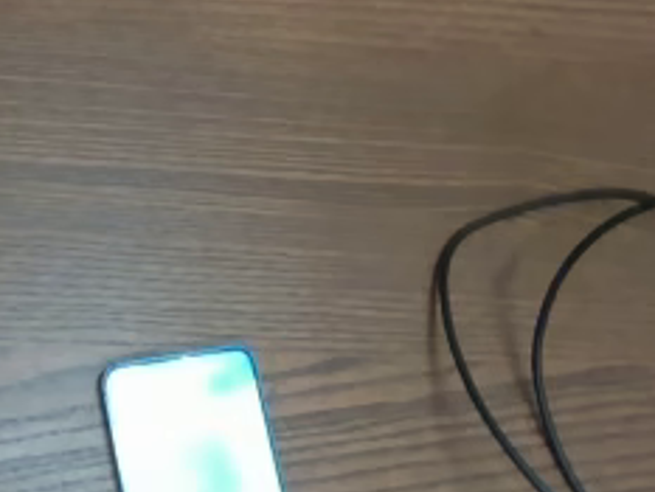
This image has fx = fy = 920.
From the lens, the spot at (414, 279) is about 501 mm away.
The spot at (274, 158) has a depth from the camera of 486 mm.
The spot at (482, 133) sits 553 mm from the camera.
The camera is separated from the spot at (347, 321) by 475 mm.
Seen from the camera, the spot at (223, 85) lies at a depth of 487 mm.
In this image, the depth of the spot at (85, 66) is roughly 455 mm.
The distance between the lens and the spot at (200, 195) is 460 mm.
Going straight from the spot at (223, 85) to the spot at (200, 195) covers 65 mm.
